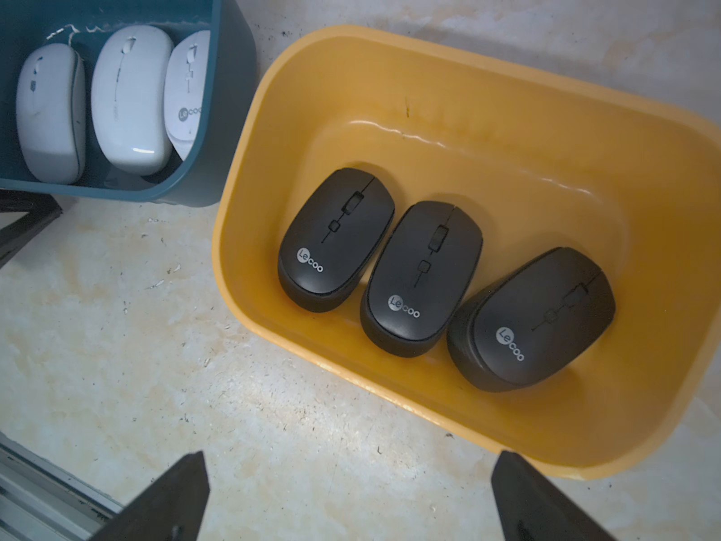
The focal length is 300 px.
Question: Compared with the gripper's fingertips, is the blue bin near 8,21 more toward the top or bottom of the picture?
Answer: top

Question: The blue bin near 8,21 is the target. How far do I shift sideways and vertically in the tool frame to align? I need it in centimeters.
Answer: left: 27.9 cm, then up: 15.4 cm

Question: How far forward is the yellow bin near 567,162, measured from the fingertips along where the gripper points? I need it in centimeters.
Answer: 12.7 cm

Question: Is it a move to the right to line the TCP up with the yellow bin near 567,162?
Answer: yes

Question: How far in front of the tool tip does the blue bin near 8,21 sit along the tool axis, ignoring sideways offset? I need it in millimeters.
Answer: 241 mm

